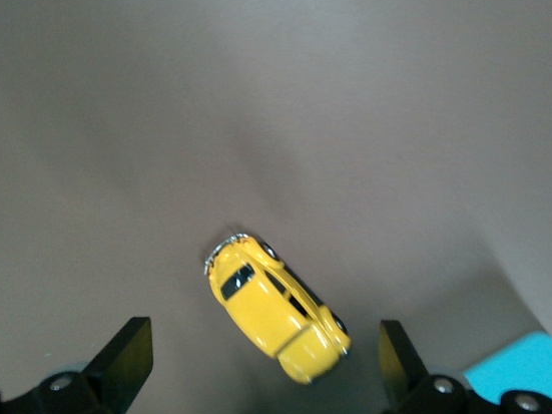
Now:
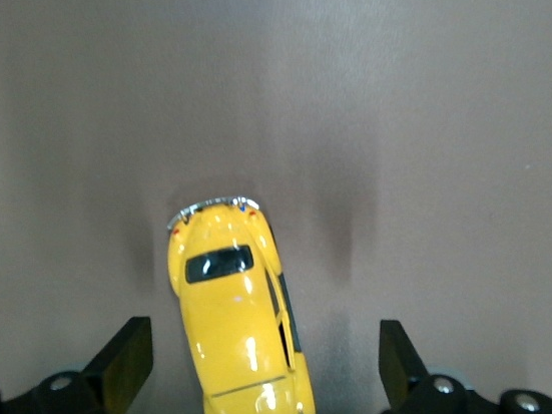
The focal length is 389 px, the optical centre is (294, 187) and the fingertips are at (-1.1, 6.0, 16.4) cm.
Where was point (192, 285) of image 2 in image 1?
[229, 301]
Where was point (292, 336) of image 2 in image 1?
[312, 298]
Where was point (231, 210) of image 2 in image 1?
[233, 245]
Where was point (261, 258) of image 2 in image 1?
[260, 265]
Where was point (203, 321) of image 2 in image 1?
[246, 317]
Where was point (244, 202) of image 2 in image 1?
[238, 237]
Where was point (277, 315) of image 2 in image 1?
[283, 293]
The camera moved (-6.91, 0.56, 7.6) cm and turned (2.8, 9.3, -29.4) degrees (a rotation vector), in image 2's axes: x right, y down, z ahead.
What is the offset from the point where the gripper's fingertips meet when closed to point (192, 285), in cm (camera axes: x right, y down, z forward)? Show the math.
Same point in image 1: (229, 301)
Lens distortion: small
Without the rotation = (229, 301) rotated by (-2.8, -9.3, 29.4) degrees = (106, 261)
Shift in x = 106 - 192 = -86 px
Pixels from centre = 106 - 294 = -188 px
Depth = (focal length * move right - pixels from centre * move ahead) / shift = (389 * (-6.91) - (-188) * 7.6) / (-86) = (-2687.99 - (-1428.8)) / (-86) = -1259.19 / (-86) = 14.6 cm
Right of the camera = (x - centre x) * depth / focal length = (192 - 294) * 14.6 / 389 = -3.8 cm
Down from the camera = (y - centre y) * depth / focal length = (285 - 187) * 14.6 / 389 = 3.7 cm
Offset = (right, down, depth) - fingertips = (-3.8, 3.7, 14.6) - (-1.1, 6.0, 16.4) = (-2.7, -2.3, -1.8) cm
Would closing now pinch that exact spot? no
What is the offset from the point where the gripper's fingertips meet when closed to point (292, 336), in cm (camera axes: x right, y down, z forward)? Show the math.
Same point in image 1: (312, 298)
Lens distortion: small
Without the rotation = (312, 298) rotated by (-2.8, -9.3, 29.4) degrees = (187, 298)
Shift in x = 187 - 292 = -105 px
Pixels from centre = 187 - 294 = -107 px
Depth = (focal length * move right - pixels from centre * move ahead) / shift = (389 * (-6.91) - (-107) * 7.6) / (-105) = (-2687.99 - (-813.2)) / (-105) = -1874.79 / (-105) = 17.9 cm
Right of the camera = (x - centre x) * depth / focal length = (292 - 294) * 17.9 / 389 = -0.1 cm
Down from the camera = (y - centre y) * depth / focal length = (336 - 187) * 17.9 / 389 = 6.9 cm
Offset = (right, down, depth) - fingertips = (-0.1, 6.9, 17.9) - (-1.1, 6.0, 16.4) = (1.0, 0.9, 1.5) cm
Would closing now pinch that exact spot? maybe
